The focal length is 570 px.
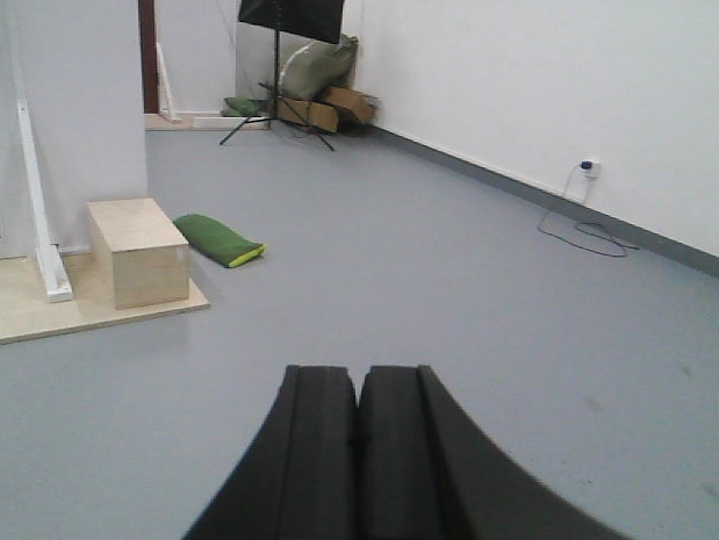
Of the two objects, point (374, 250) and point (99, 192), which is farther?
point (374, 250)

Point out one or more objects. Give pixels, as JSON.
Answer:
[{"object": "cable", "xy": [591, 234]}]

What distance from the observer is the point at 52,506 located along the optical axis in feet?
3.822

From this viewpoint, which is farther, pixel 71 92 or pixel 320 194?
pixel 320 194

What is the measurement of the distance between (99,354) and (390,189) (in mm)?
2201

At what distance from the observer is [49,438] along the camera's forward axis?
133.5cm

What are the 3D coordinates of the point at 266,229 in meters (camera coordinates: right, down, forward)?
(-0.436, -0.190, 2.685)

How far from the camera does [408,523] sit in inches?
3.82

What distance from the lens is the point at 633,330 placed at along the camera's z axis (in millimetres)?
2146

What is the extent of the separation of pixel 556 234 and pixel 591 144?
56.2 cm

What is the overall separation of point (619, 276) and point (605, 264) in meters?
0.132

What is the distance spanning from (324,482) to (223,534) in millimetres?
20

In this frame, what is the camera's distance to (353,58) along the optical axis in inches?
191.04

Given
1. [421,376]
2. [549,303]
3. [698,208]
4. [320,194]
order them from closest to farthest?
[421,376], [549,303], [698,208], [320,194]

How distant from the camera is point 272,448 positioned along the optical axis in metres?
0.106

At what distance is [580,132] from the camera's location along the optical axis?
3.212 meters

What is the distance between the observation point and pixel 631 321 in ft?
7.262

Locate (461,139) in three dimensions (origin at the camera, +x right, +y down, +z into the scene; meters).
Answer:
(0.714, -0.911, 4.001)
